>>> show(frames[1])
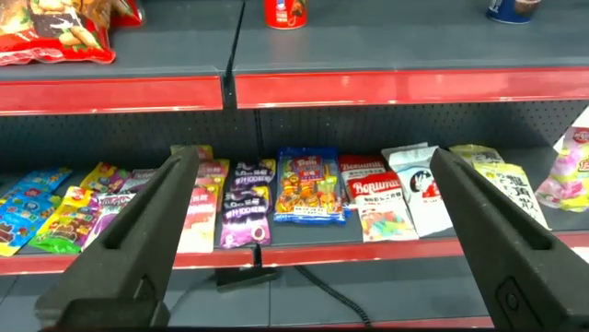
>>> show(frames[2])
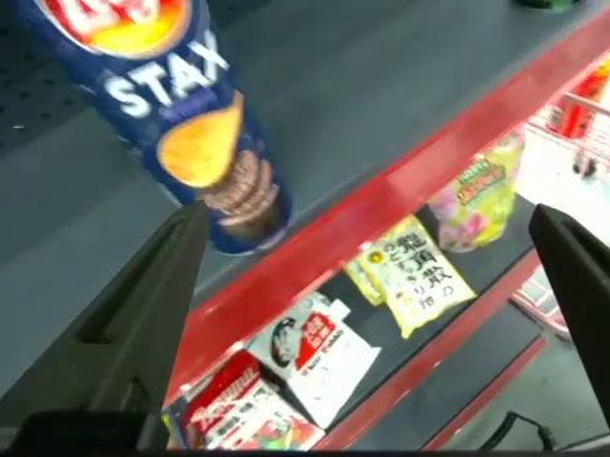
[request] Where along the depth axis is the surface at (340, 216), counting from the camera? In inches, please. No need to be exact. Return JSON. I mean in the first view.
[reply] {"answer_in": 27}
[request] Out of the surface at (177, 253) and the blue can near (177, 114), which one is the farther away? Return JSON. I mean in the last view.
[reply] {"answer": "blue can near (177, 114)"}
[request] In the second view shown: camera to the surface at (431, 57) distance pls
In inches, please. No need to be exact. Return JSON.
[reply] {"answer_in": 13}
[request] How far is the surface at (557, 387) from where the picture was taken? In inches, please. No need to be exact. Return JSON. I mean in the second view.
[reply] {"answer_in": 38}
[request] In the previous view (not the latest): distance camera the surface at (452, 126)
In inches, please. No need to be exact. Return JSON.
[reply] {"answer_in": 32}
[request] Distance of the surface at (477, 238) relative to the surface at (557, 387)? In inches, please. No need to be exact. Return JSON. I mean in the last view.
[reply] {"answer_in": 24}
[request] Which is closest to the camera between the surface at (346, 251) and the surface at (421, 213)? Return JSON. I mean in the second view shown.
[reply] {"answer": "surface at (346, 251)"}
